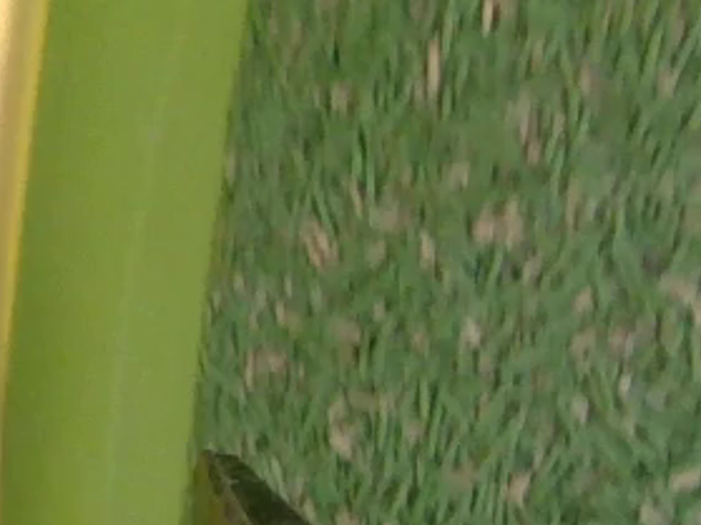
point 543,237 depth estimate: 18.6 centimetres
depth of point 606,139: 18.4 centimetres
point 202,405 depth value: 19.8 centimetres
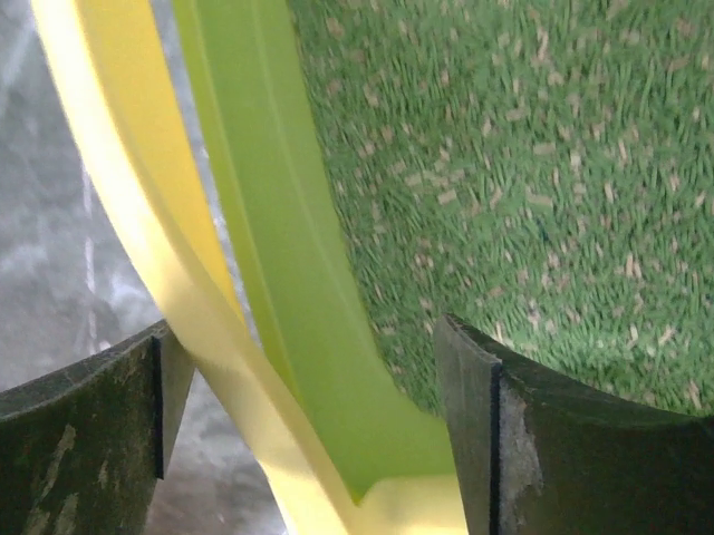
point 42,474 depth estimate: 7.0 centimetres
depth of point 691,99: 17.0 centimetres
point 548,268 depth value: 18.7 centimetres
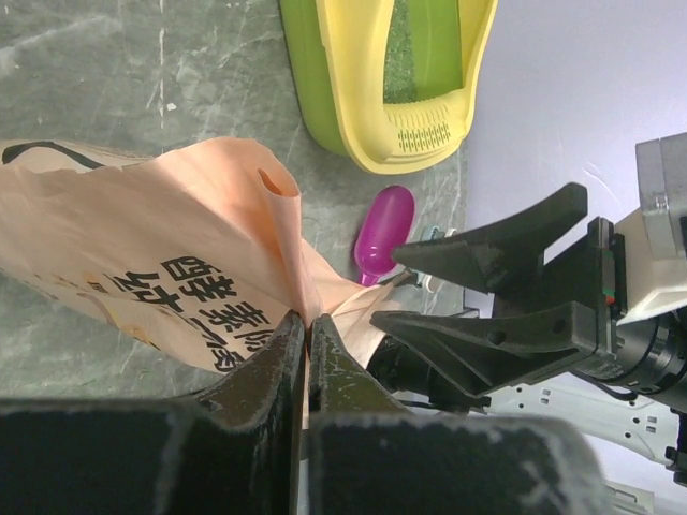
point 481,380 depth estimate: 27.8 centimetres
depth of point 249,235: 13.6 centimetres
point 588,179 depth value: 78.2 centimetres
